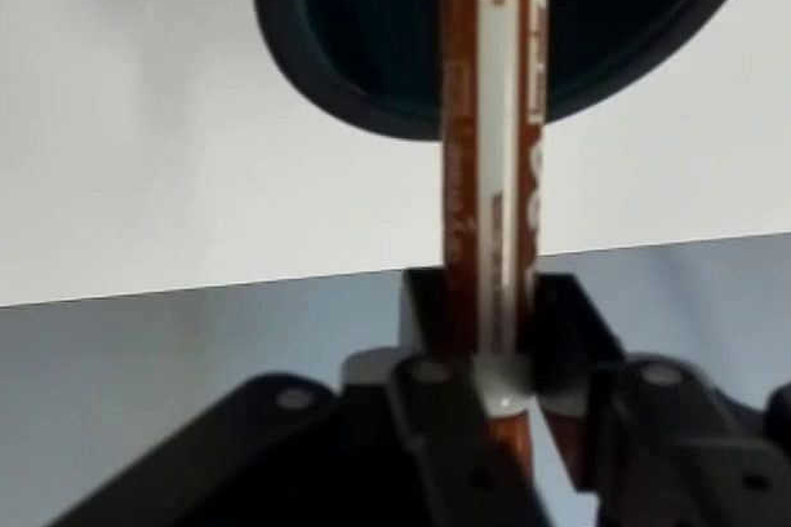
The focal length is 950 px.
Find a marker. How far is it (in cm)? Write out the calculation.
Location: (496, 140)
Endpoints: (443, 165), (540, 166)
Span in pixels = √((540 - 443)² + (166 - 165)²) = 97 px
Physical span ≈ 1.6 cm
Distance = focal length × physical span / span in pixels = 950 × 1.6 / 97 = 15.7 cm
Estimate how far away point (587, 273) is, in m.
1.254
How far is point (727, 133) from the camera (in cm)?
38.8
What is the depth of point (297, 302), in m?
1.189
